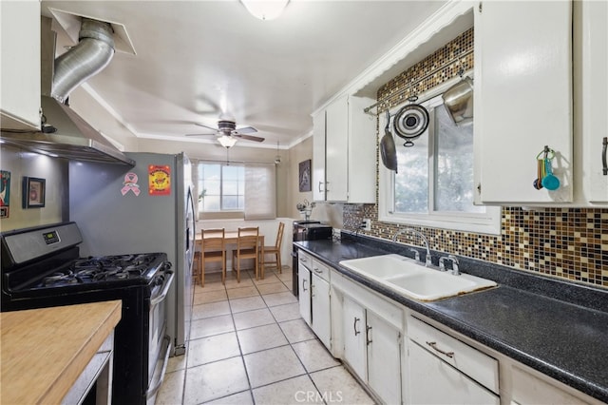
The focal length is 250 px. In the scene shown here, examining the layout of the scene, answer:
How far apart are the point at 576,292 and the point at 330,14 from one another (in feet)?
6.19

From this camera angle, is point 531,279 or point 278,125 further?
point 278,125

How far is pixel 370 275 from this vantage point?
1.52m

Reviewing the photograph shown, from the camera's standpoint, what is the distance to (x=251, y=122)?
3607 millimetres

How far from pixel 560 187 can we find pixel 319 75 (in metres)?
1.91

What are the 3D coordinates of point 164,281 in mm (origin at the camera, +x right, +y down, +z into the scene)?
(-1027, 585, 1812)

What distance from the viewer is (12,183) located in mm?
1416

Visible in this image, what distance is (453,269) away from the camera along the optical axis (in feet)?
5.06

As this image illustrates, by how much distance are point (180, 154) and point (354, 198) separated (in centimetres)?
164

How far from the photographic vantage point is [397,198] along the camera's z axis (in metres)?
2.23

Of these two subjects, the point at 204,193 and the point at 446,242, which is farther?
the point at 204,193

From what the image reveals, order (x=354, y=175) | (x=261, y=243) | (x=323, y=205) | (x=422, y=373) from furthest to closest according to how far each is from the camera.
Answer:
(x=261, y=243) > (x=323, y=205) > (x=354, y=175) > (x=422, y=373)

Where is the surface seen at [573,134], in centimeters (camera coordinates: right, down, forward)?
(94, -24, 86)

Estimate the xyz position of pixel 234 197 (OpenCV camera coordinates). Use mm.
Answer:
(-1385, -104, 4867)

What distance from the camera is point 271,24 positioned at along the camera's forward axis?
61.2 inches

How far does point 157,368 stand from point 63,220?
52.5 inches

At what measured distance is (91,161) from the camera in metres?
1.90

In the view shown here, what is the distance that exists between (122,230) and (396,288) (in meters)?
2.13

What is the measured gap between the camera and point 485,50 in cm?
112

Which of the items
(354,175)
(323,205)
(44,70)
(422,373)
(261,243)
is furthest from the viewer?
(261,243)

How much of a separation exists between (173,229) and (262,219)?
2730mm

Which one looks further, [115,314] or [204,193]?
[204,193]

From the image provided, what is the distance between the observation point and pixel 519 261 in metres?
1.30
